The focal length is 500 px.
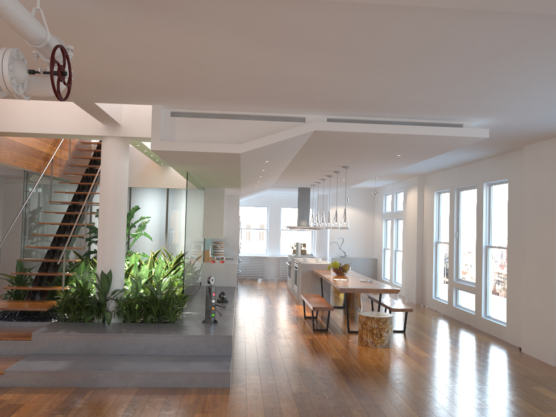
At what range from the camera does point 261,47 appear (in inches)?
128

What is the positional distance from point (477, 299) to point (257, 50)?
6402mm

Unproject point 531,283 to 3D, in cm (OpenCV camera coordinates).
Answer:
(324, 95, 643)

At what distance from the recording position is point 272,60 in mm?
3512

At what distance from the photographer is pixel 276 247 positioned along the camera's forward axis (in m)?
14.9

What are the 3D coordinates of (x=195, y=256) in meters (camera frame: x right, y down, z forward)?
(-1.38, 0.81, 8.46)

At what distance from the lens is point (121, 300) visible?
5.83 metres

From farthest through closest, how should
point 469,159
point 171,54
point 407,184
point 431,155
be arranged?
point 407,184 > point 469,159 > point 431,155 > point 171,54

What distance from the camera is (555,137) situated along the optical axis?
603 centimetres

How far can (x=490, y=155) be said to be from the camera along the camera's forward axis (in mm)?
7590

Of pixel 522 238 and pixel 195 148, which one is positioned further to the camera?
pixel 522 238

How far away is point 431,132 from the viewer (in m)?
5.13

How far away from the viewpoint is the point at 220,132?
16.8 feet

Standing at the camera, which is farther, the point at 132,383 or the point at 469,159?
the point at 469,159

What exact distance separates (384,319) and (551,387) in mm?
2077

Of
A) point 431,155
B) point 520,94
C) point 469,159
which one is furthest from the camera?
point 469,159

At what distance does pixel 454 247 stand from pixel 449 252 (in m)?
0.22

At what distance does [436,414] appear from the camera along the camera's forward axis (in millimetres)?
4271

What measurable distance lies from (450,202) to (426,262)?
5.51ft

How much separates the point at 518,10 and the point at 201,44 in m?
1.83

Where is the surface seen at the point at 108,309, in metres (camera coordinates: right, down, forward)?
(-1.99, 1.19, 5.91)

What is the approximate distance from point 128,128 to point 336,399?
3.84 metres

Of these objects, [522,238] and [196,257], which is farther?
[196,257]
